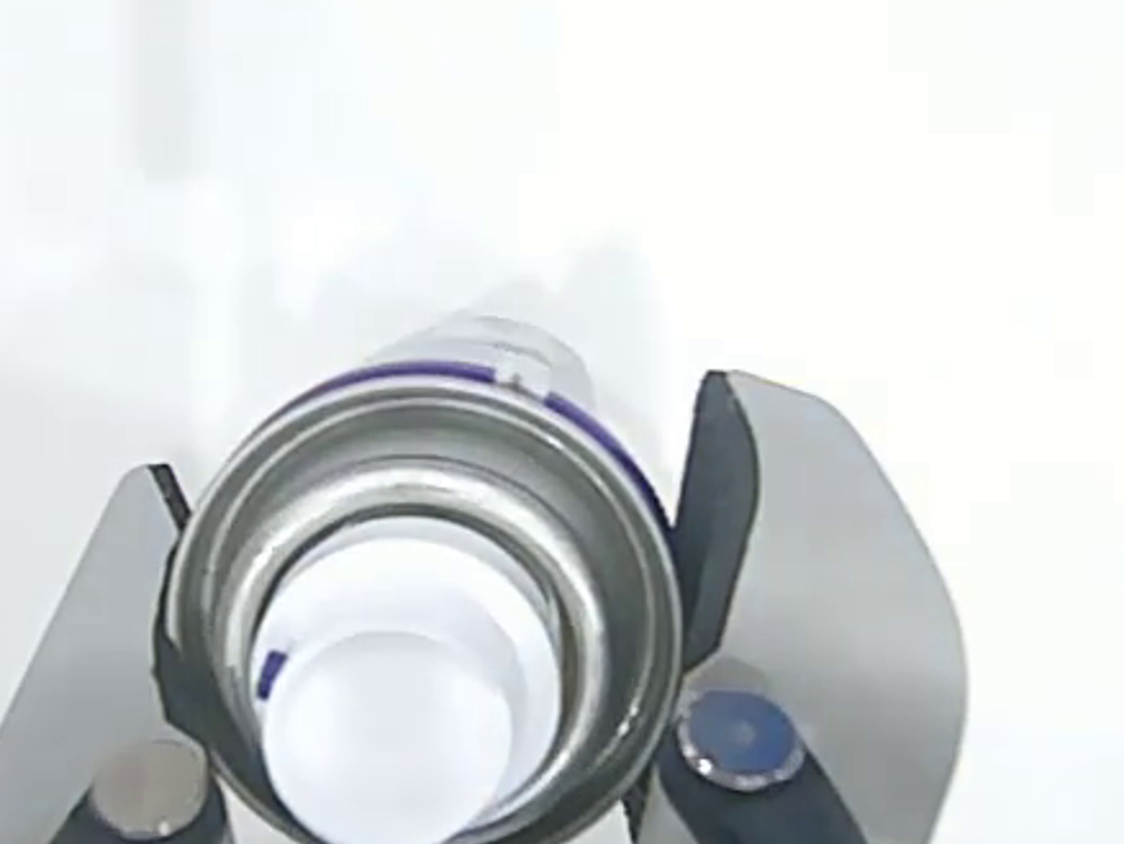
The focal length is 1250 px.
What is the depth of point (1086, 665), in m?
0.210
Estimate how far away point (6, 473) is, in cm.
21.9
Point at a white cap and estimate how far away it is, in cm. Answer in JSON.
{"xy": [409, 670], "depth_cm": 8.3}
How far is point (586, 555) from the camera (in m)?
0.096
